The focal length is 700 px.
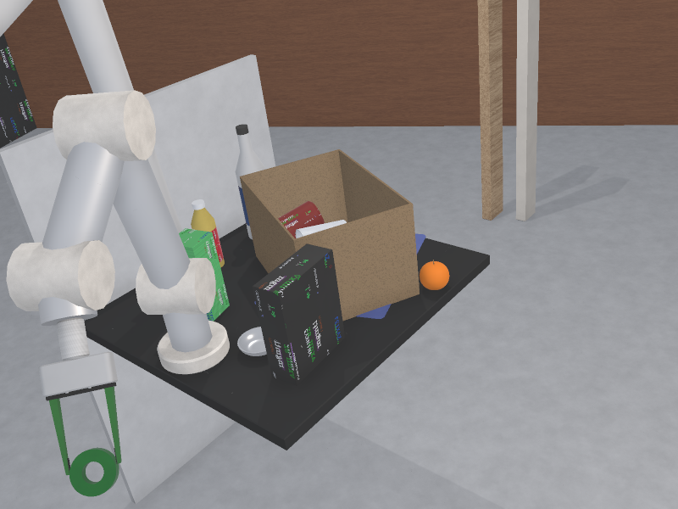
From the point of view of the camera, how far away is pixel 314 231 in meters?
1.52

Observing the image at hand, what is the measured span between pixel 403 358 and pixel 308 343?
1046mm

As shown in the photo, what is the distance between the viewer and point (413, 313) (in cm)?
146.4

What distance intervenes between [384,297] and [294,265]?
0.925ft

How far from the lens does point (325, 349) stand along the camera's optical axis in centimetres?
136.3

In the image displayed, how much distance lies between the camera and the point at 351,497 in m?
1.83

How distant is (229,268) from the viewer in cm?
172.4

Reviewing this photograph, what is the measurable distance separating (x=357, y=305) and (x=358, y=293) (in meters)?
0.03

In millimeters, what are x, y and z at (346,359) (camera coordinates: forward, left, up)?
(1359, -14, -204)

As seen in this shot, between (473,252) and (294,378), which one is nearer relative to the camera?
(294,378)

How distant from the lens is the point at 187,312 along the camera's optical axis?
1331 millimetres

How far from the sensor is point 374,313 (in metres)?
1.48

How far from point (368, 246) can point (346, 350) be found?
215mm

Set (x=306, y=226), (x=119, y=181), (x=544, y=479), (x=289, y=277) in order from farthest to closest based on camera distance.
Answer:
1. (x=544, y=479)
2. (x=306, y=226)
3. (x=289, y=277)
4. (x=119, y=181)

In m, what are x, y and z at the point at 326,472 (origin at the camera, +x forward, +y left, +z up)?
(1.922, 0.034, -0.600)

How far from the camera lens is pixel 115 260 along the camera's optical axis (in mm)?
1667

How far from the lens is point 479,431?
198.4 centimetres

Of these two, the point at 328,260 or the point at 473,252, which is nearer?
the point at 328,260

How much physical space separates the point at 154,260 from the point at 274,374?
1.024ft

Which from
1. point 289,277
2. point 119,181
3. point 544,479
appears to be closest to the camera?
point 119,181

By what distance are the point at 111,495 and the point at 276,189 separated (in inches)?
38.98

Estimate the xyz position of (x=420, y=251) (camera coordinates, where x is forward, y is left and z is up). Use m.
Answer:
(1.682, -0.197, 0.007)
